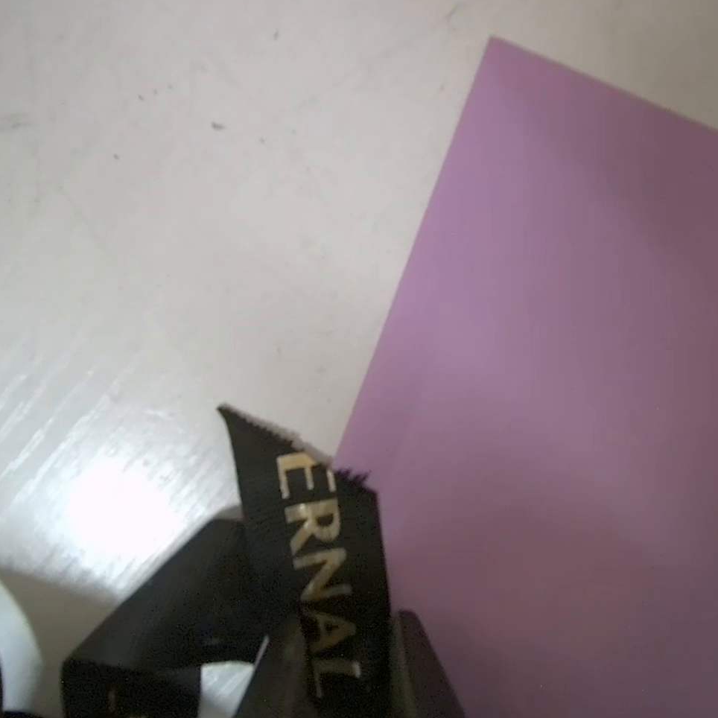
[request] Relative to my gripper, is the paper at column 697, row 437 on the left or the right?
[reply] Right.
[request] in gripper frame, up/down to the paper in mm?
[reply] 33 millimetres up.
[request] would 30 millimetres of forward travel leave the gripper short of the paper
[reply] No.
